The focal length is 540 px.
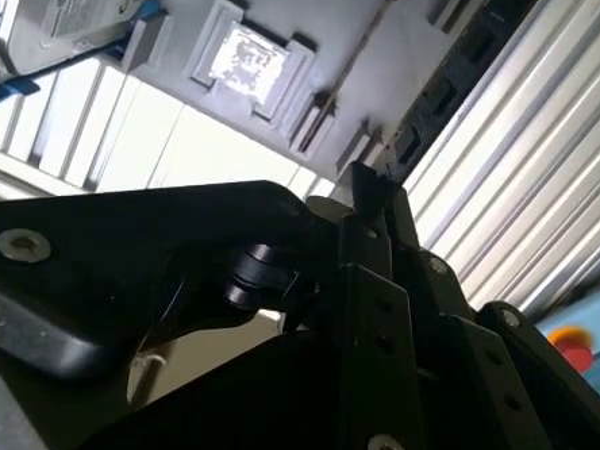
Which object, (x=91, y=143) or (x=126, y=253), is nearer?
(x=126, y=253)

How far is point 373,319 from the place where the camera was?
0.086 m

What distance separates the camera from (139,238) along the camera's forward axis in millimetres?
86

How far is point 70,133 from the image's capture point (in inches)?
14.78

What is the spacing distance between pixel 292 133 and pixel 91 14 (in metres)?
0.139

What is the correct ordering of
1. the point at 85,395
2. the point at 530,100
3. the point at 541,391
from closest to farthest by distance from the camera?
the point at 85,395
the point at 541,391
the point at 530,100

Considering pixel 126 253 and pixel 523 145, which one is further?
pixel 523 145

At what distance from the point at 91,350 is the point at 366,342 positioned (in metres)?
0.037

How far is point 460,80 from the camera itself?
13.1 cm

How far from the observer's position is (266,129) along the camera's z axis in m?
0.349

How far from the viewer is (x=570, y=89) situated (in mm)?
331

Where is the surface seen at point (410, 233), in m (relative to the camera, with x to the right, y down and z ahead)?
(0.028, 0.002, 0.133)

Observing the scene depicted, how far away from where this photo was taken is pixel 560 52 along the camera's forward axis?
1.052ft

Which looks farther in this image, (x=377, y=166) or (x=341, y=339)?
(x=377, y=166)

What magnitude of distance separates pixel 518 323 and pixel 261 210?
59 mm

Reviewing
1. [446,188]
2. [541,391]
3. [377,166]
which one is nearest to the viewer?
[541,391]

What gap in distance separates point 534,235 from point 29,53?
1.103 ft

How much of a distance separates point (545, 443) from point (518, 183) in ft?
1.063

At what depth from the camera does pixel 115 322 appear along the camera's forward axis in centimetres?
7.2

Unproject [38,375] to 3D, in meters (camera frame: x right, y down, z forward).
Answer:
(-0.032, 0.019, 0.070)

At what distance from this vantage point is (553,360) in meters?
0.102

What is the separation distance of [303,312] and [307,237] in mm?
16

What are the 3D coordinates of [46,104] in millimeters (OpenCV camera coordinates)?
(-166, -80, 367)
